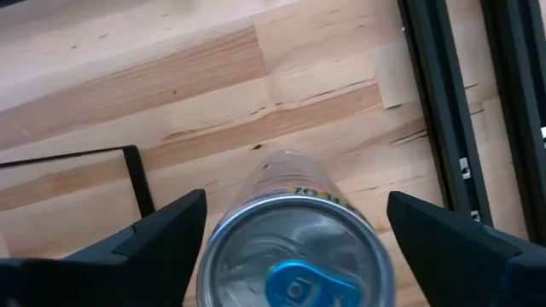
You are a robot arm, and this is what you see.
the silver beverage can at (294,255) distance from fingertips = 4 cm
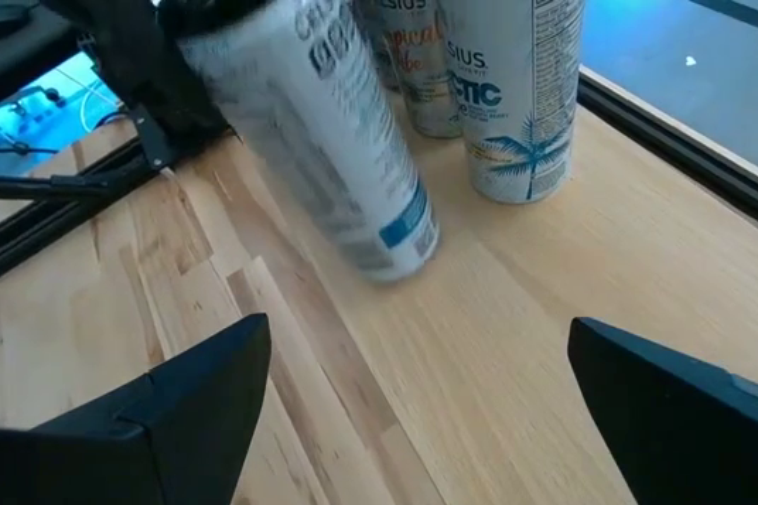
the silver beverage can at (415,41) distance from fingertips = 18 cm
